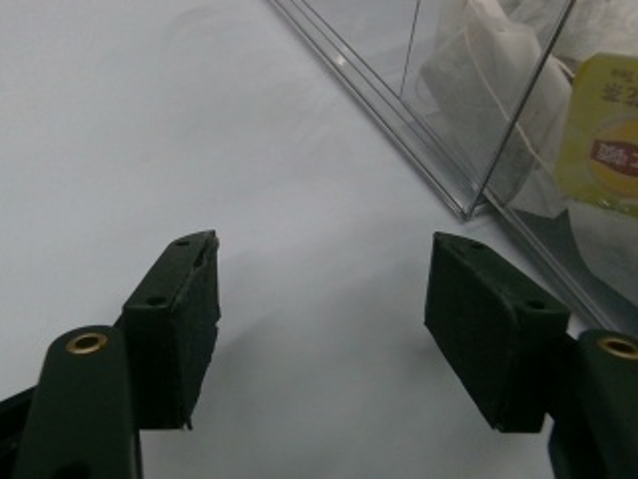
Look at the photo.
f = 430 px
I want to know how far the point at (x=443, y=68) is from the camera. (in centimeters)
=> 13.0
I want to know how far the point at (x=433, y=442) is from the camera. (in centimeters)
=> 10.2
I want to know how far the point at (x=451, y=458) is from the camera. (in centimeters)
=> 10.0
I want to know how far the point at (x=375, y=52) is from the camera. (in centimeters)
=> 18.7
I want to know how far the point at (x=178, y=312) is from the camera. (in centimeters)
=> 6.8
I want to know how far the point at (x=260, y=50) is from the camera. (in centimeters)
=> 18.9
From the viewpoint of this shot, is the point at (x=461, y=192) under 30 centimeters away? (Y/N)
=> Y
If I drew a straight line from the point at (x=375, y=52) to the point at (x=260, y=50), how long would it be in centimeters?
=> 5.0
